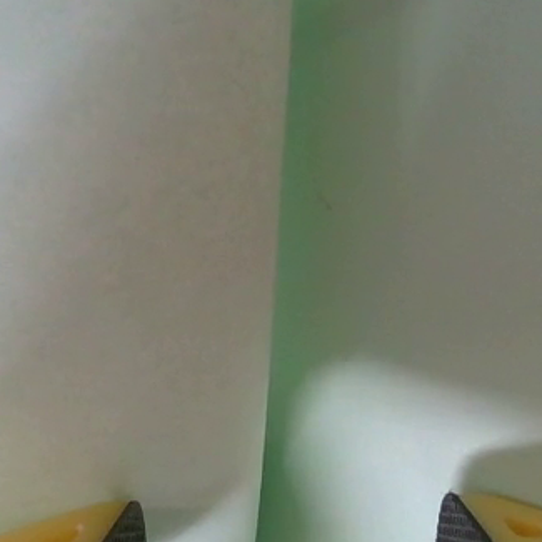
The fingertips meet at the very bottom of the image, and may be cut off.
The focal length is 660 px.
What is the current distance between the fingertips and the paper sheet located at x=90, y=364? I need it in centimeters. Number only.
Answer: 3.7
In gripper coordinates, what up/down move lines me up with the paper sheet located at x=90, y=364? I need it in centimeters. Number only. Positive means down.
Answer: -2.0
